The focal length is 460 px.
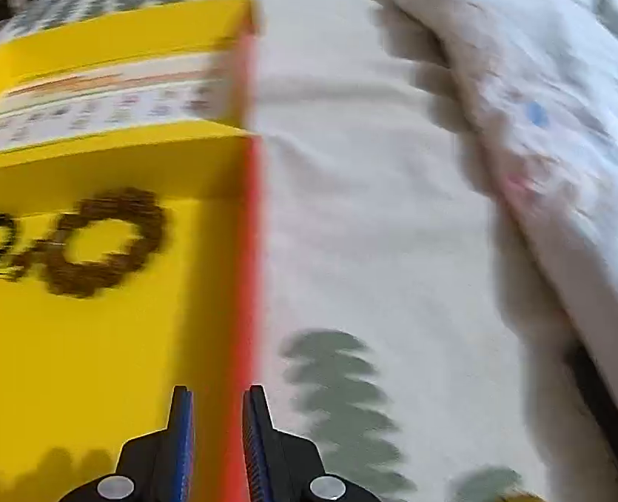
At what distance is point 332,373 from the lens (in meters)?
0.242

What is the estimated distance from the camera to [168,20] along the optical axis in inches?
18.47

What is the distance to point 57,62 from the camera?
0.470 m

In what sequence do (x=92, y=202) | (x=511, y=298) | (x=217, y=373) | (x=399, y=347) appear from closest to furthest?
(x=217, y=373) < (x=399, y=347) < (x=511, y=298) < (x=92, y=202)

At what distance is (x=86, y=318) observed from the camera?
0.849 ft

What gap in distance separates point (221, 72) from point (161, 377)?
284 millimetres

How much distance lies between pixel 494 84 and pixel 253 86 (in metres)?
0.216

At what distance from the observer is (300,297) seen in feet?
0.905

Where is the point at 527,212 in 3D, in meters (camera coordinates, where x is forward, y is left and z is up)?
(0.290, -0.152, 0.028)

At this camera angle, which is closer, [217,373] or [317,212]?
[217,373]

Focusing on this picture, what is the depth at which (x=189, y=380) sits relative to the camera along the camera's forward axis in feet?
0.764

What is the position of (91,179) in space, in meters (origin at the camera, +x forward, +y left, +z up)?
(0.313, 0.160, 0.056)

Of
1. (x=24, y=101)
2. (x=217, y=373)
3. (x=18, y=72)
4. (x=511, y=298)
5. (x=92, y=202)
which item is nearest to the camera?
(x=217, y=373)

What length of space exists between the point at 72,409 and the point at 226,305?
0.360ft

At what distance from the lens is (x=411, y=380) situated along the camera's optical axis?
9.60 inches

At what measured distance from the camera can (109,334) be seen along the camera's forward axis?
0.826 feet

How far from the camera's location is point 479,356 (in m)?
0.257

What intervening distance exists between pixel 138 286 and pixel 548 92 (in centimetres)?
34.8

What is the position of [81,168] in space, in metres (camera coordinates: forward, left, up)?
(0.306, 0.166, 0.064)

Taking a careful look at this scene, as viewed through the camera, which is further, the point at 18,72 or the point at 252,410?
the point at 18,72

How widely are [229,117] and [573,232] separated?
0.807ft

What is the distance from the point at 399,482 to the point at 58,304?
0.234m
